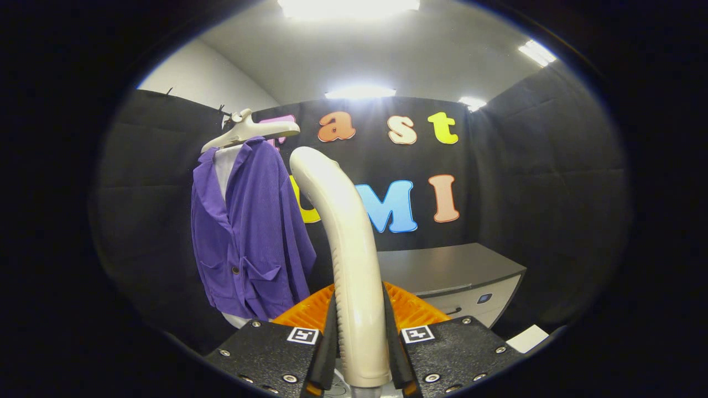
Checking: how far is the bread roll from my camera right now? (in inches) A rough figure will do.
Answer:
I don't see a bread roll.
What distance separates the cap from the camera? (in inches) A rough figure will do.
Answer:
I don't see any cap in this image.
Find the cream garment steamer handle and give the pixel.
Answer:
(348,260)
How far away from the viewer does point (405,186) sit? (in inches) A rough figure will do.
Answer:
38 in
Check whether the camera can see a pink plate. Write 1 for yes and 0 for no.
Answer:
0
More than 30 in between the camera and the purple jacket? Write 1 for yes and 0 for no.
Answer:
0
